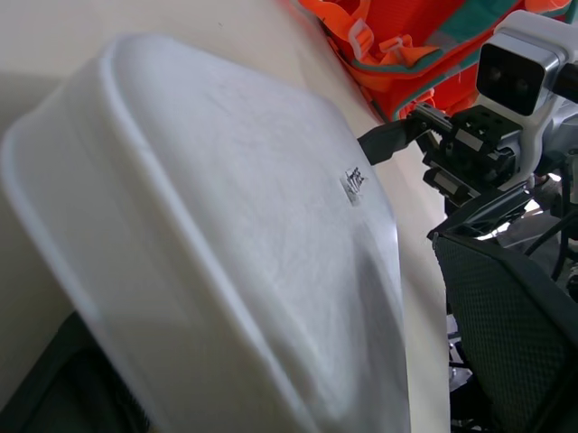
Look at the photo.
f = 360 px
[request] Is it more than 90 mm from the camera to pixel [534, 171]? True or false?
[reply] True.
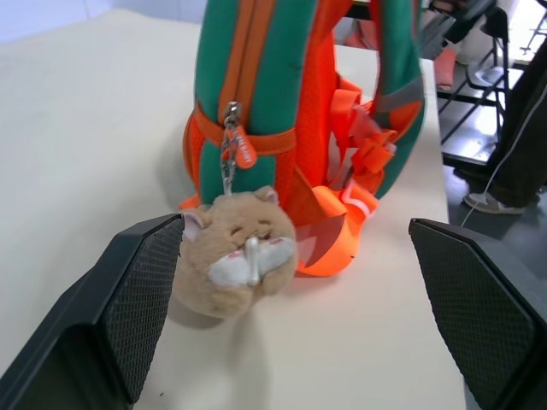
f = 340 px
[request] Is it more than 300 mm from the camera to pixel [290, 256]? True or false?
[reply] False.
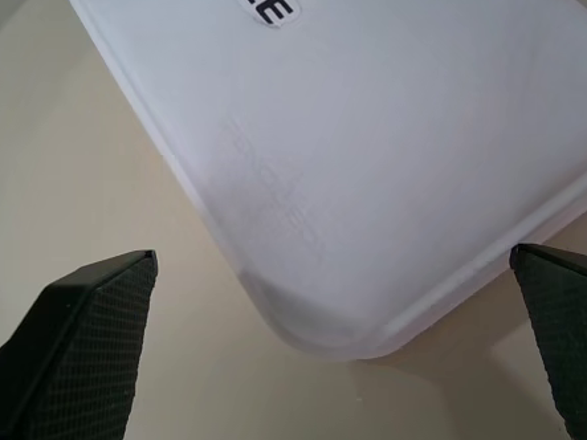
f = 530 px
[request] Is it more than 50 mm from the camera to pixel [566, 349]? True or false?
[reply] True.
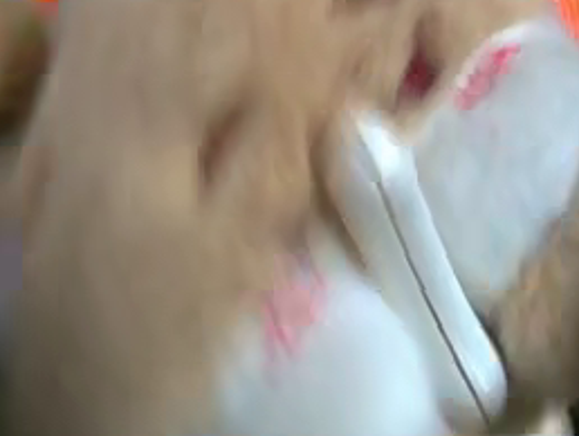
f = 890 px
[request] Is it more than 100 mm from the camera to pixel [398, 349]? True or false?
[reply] False.
